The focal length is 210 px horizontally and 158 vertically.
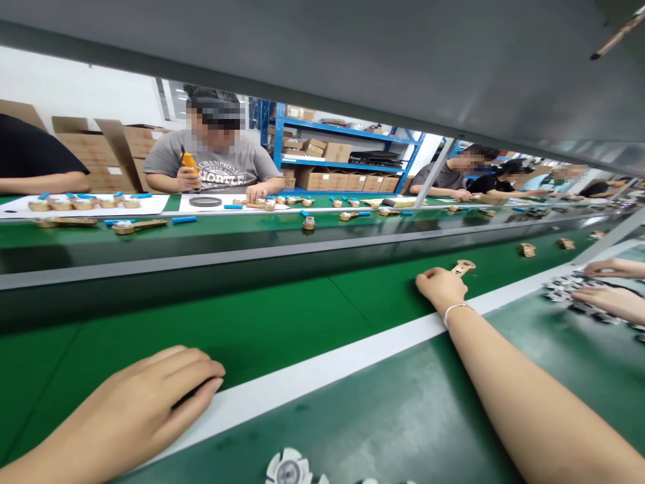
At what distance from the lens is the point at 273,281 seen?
1.457ft

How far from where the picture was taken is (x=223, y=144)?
90.7 cm

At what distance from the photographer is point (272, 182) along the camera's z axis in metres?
1.004

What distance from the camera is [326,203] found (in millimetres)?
1040

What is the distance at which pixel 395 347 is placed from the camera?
1.015 feet

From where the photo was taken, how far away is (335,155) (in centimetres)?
240.4

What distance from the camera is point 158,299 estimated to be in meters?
0.339

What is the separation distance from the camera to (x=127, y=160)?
1.622 meters

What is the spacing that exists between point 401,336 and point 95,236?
0.797 m

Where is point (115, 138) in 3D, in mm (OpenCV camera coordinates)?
(-1548, -1018, 1464)

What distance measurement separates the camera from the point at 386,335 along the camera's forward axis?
0.329m

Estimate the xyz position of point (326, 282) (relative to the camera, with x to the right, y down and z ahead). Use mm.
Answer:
(8, 116, 456)

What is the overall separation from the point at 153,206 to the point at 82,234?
0.226m

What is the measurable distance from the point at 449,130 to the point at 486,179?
1776 mm

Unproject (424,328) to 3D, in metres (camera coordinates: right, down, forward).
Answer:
(0.168, 0.189, 0.354)
